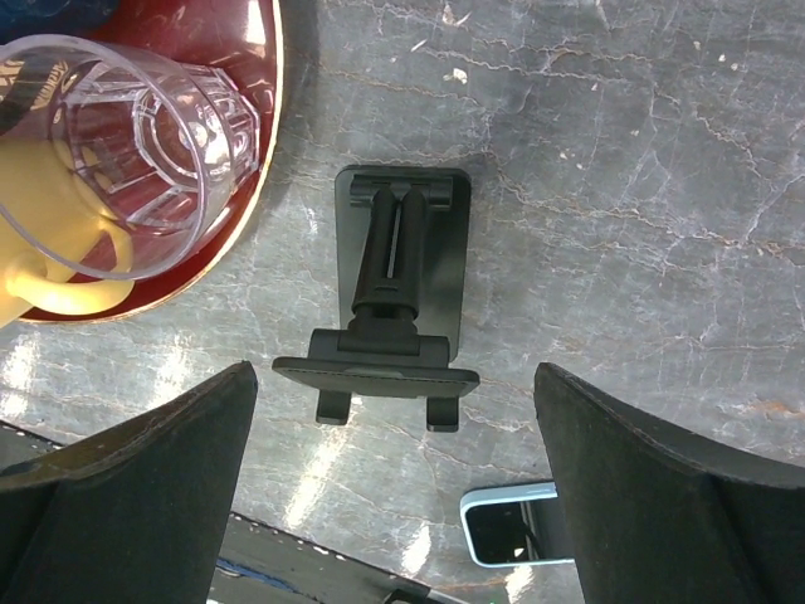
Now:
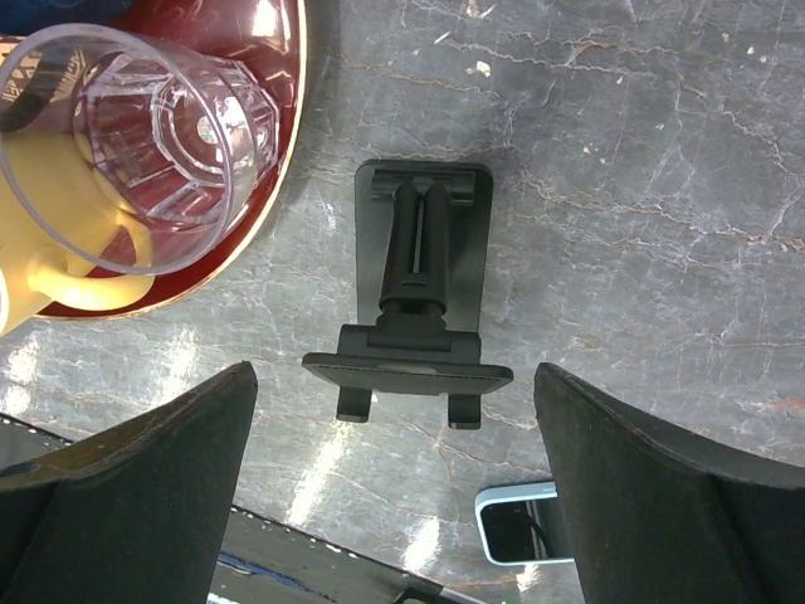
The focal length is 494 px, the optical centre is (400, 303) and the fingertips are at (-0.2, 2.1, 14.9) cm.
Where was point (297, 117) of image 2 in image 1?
[275, 124]
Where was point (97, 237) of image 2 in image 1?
[78, 242]
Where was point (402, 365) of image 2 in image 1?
[370, 369]
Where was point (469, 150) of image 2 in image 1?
[448, 155]
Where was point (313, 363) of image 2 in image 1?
[283, 366]
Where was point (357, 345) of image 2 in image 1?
[328, 349]
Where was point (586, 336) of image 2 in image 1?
[567, 339]
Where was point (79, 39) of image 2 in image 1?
[55, 50]
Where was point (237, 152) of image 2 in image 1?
[220, 158]
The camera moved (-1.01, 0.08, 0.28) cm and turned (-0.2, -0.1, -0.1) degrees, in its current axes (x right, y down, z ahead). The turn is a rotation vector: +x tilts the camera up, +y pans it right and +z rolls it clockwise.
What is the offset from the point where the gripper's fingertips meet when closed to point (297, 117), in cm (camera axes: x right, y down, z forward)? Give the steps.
Same point in image 1: (275, 124)
Lens distortion: small
Without the rotation = (275, 124) rotated by (0.2, 0.1, 0.1) degrees = (276, 122)
Parallax in x = 276 - 297 = -21 px
Pixels from centre = 276 - 400 = -124 px
Depth = (focal length · move right - pixels from centre · move ahead) / parallax = (494 · (-1.01) - (-124) · 0.28) / (-21) = (-498.94 - (-34.72)) / (-21) = -464.22 / (-21) = 22.1 cm
Right of the camera = (x - centre x) · depth / focal length = (297 - 400) · 22.1 / 494 = -4.6 cm
Down from the camera = (y - centre y) · depth / focal length = (117 - 303) · 22.1 / 494 = -8.3 cm
From the fingertips = (right, down, depth) - fingertips = (-4.6, -8.3, 22.1) - (-0.2, 2.1, 14.9) = (-4.4, -10.4, 7.2) cm
Between the fingers? no
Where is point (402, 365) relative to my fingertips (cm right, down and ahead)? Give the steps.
Same point in image 1: (370, 369)
Lens distortion: small
Without the rotation = (370, 369) rotated by (0.2, 0.1, 0.1) degrees = (371, 367)
Parallax in x = 371 - 402 = -31 px
Pixels from centre = 371 - 400 = -29 px
Depth = (focal length · move right - pixels from centre · move ahead) / parallax = (494 · (-1.01) - (-29) · 0.28) / (-31) = (-498.94 - (-8.12)) / (-31) = -490.82 / (-31) = 15.8 cm
Right of the camera = (x - centre x) · depth / focal length = (402 - 400) · 15.8 / 494 = 0.1 cm
Down from the camera = (y - centre y) · depth / focal length = (365 - 303) · 15.8 / 494 = 2.0 cm
From the fingertips = (right, down, depth) - fingertips = (0.1, 2.0, 15.8) - (-0.2, 2.1, 14.9) = (0.3, -0.1, 0.9) cm
Between the fingers? maybe
